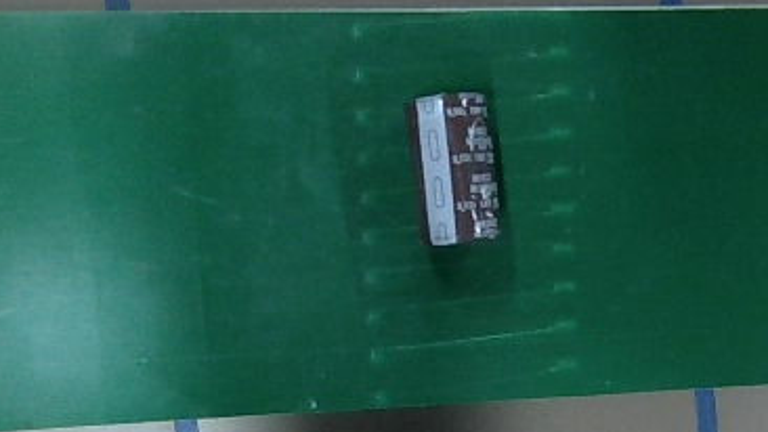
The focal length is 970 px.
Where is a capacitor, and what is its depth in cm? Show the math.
Pixel: (456, 170)
Opposite edges: (449, 94), (467, 244)
Span in the image = sqrt((467 - 449)**2 + (244 - 94)**2) = 151 px
Physical span ~ 5.5 cm
Depth = focal length * physical span / span in the image = 970 * 5.5 / 151 = 35.3 cm
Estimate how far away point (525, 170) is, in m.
0.371
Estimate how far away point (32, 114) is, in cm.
33.9
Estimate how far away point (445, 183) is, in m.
0.358
